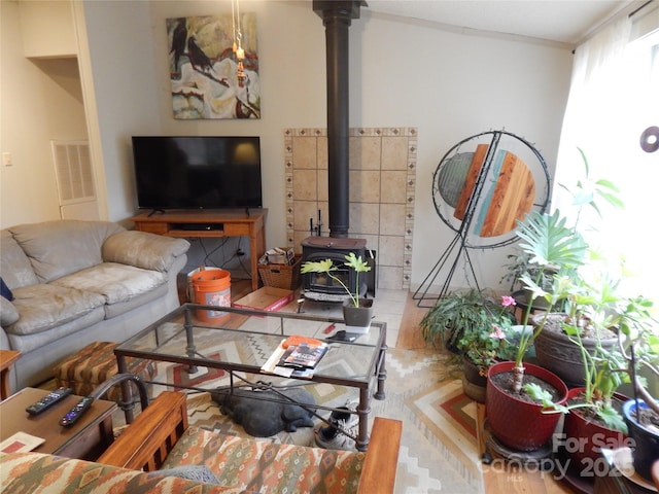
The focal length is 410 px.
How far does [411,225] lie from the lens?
12.2ft

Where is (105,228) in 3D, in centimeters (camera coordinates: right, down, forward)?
(-180, -14, 325)

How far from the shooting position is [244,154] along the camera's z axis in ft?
12.1

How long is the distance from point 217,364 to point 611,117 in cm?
236

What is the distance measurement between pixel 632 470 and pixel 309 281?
2393 mm

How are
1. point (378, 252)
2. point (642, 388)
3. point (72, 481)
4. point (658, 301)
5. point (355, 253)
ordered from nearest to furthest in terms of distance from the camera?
point (72, 481), point (642, 388), point (658, 301), point (355, 253), point (378, 252)

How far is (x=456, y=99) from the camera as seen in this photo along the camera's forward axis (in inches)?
134

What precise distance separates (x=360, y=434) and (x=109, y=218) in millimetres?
3002

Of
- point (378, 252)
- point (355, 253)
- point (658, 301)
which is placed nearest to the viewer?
point (658, 301)

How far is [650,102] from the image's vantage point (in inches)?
77.2

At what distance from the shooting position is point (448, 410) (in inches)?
82.6

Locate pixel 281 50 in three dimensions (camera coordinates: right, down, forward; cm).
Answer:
(-43, -177, 366)

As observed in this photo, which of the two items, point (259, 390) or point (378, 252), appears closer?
point (259, 390)

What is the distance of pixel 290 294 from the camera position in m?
3.54

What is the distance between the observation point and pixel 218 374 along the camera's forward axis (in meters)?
2.39

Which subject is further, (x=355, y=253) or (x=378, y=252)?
(x=378, y=252)

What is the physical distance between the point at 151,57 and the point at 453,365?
3843 millimetres

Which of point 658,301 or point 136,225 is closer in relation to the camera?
point 658,301

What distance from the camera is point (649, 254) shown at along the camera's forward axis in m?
1.80

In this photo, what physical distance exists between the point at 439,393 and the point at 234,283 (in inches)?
96.0

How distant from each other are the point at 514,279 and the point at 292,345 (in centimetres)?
235

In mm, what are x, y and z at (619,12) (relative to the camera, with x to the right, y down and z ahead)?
(1562, -1262, 2184)

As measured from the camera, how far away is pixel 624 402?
1.57 metres
